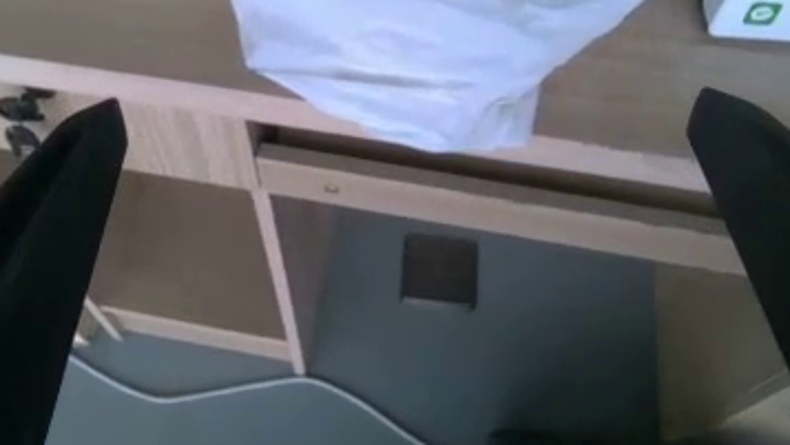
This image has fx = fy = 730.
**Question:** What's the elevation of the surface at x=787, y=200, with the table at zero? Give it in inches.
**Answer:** 10 in

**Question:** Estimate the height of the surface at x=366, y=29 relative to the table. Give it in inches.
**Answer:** 3 in

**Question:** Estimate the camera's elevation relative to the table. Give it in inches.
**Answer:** 13 in

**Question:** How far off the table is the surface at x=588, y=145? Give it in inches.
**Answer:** 0 in

